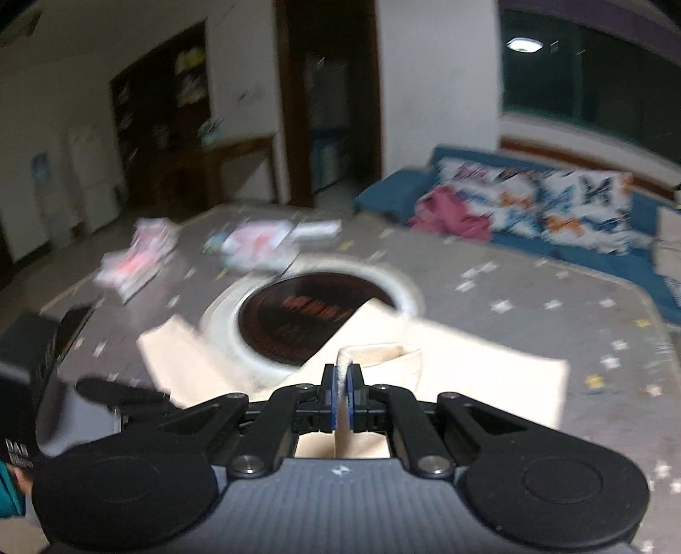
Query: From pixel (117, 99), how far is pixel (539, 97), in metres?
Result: 4.94 m
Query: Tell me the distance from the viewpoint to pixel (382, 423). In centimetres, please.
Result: 9 cm
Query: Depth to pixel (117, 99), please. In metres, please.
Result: 2.89 m
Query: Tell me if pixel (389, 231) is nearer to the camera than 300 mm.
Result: No
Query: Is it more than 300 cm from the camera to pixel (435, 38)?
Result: No
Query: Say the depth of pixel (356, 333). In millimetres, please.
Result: 402 mm
